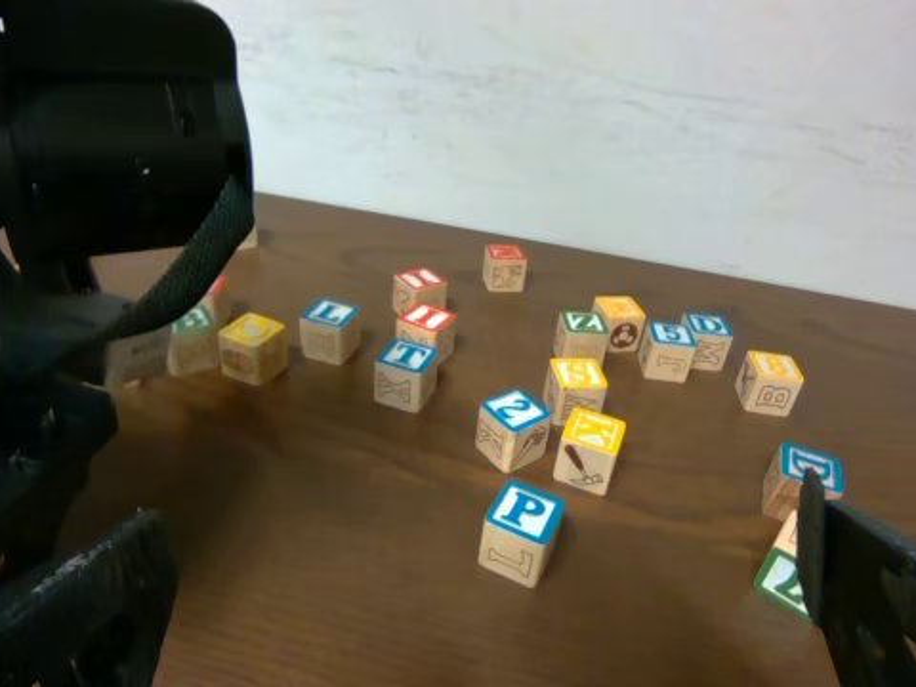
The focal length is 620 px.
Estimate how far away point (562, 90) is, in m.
0.55
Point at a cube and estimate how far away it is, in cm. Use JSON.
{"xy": [523, 512], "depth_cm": 27.6}
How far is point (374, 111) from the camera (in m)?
0.59
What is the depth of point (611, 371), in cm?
43.6
